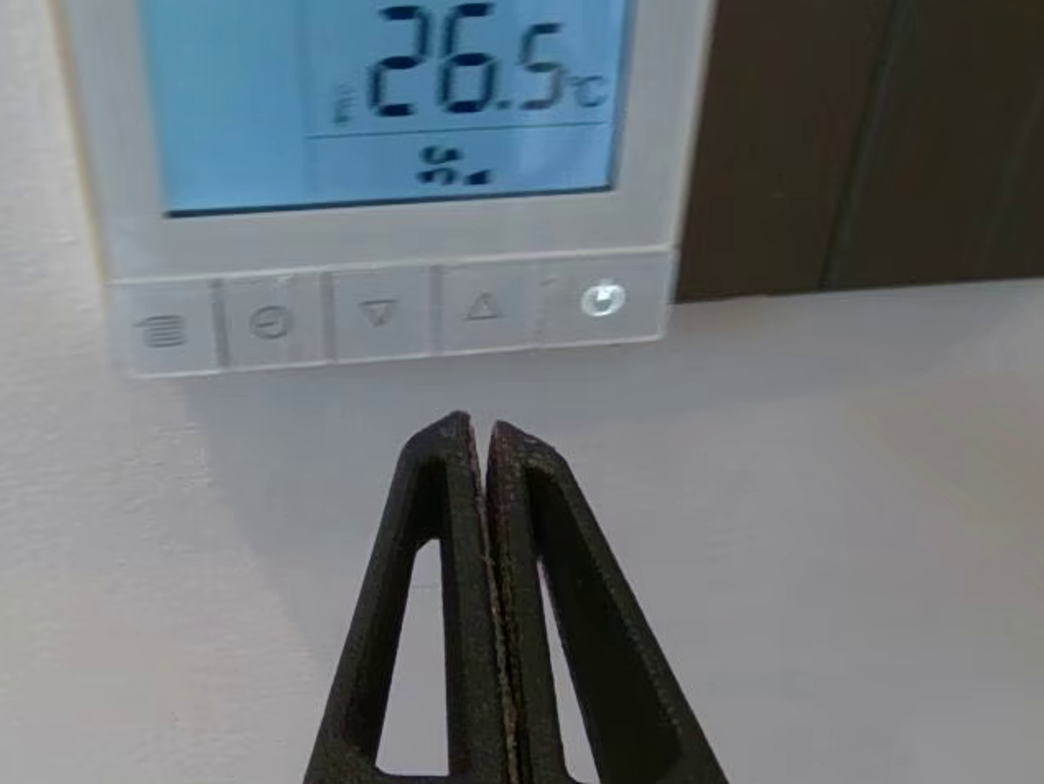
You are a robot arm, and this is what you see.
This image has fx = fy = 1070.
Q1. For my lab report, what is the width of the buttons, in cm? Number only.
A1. 1.4

